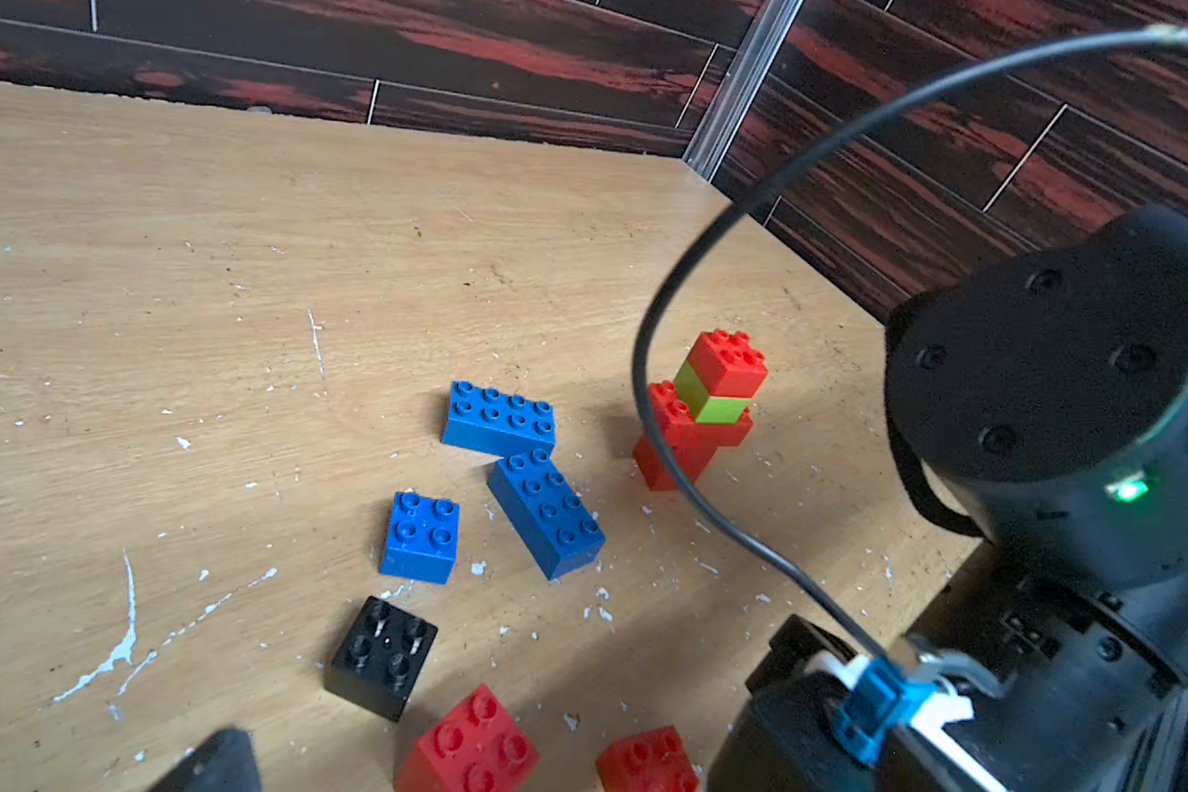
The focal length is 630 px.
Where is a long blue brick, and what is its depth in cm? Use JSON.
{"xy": [501, 422], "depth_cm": 35.3}
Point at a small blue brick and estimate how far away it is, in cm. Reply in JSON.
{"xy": [557, 528], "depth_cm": 31.5}
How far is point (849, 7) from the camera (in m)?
0.765
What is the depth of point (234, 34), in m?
0.519
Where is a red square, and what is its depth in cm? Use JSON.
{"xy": [469, 764], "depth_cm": 21.0}
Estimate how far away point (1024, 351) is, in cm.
14.8
